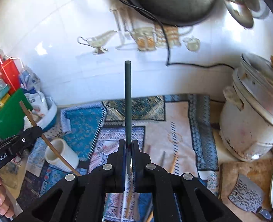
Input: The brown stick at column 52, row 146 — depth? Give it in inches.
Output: 6.0
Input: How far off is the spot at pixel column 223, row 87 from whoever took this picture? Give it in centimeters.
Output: 34.9
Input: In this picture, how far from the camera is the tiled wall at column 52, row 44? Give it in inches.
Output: 11.9
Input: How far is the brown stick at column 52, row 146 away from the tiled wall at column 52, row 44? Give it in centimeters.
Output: 37.6
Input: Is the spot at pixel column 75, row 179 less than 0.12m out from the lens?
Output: Yes.
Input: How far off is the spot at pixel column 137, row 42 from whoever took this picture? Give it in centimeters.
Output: 30.1
